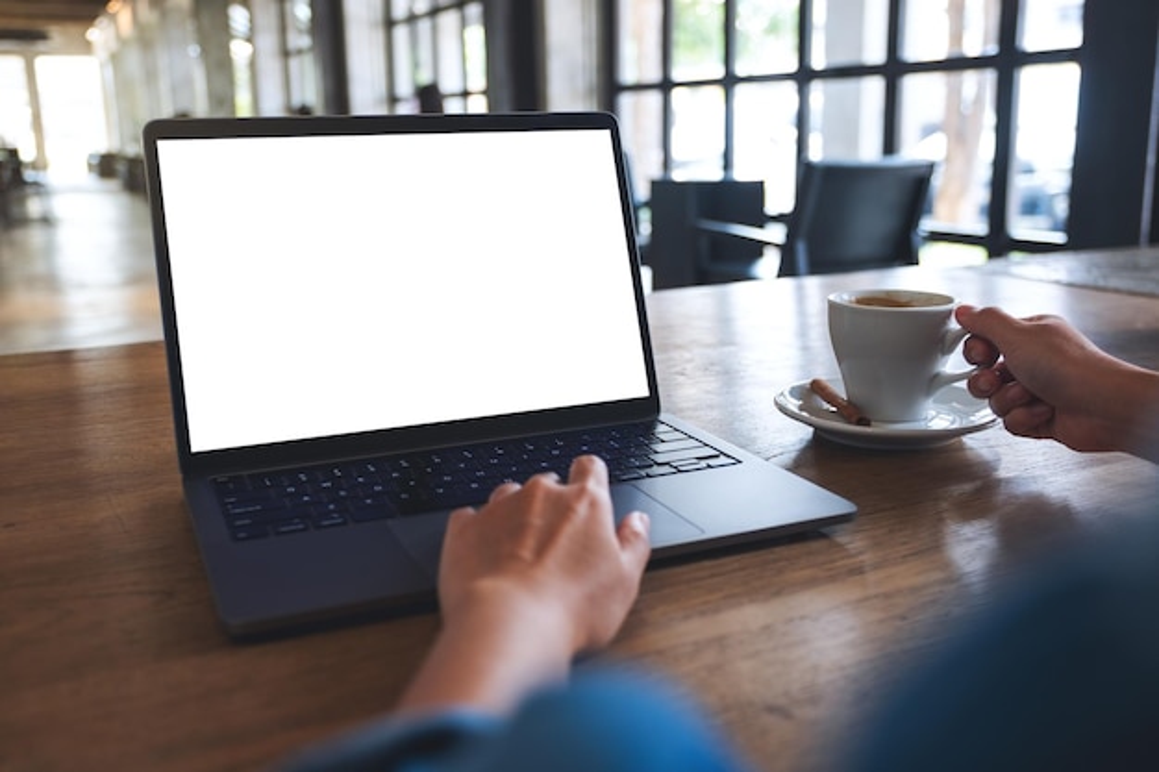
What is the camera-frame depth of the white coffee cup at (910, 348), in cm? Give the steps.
Opposite edges: (838, 368), (974, 369)
Actual size across the view: about 10.5 cm
Size in pixels = sqrt((974 - 838)^2 + (369 - 368)^2) = 136 px
Focal length: about 1070 px
Distance = focal length * actual size / size in pixels = 1070 * 10.5 / 136 = 82.6 cm
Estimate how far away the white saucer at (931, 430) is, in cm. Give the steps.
Opposite edges: (781, 412), (999, 419)
Actual size across the view: about 17.0 cm
Size in pixels = sqrt((999 - 781)^2 + (419 - 412)^2) = 218 px
Distance = focal length * actual size / size in pixels = 1070 * 17.0 / 218 = 83.4 cm
